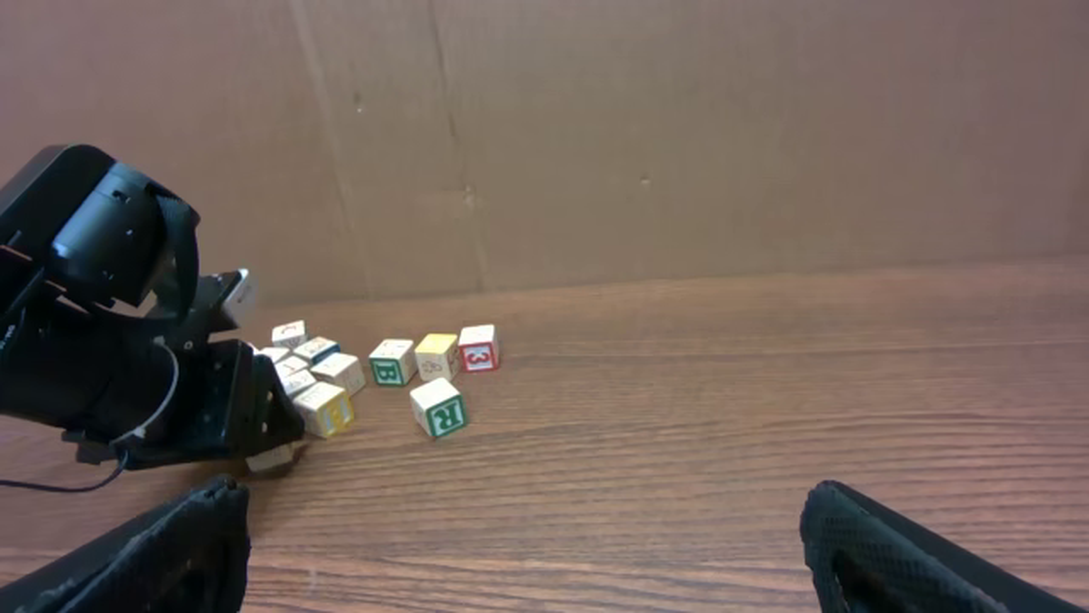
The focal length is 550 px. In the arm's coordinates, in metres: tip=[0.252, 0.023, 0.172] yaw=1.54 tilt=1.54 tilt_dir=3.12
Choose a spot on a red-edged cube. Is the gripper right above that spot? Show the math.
Red-edged cube: pixel (478, 341)
Spot straight below the gripper: below the picture
Offset right in the picture ~ -0.076 m
Offset up in the picture ~ 0.349 m
Picture right, in the arm's axes = (cos(yaw), sin(yaw)) = (cos(1.54), sin(1.54)) = (0.031, 1.000)
Picture up, in the arm's axes = (-sin(yaw), cos(yaw)) = (-1.000, 0.031)
Move = offset right * picture right + offset up * picture up = -0.076 * (0.031, 1.000) + 0.349 * (-1.000, 0.031) = (-0.351, -0.065) m
Target = tip + move = (0.252, 0.023) + (-0.351, -0.065) = (-0.099, -0.042) m
Length of the move = sqrt((-0.351)**2 + (-0.065)**2) = 0.357 m
Lined up (within 0.02 m)? 0.357 >= 0.02, so no
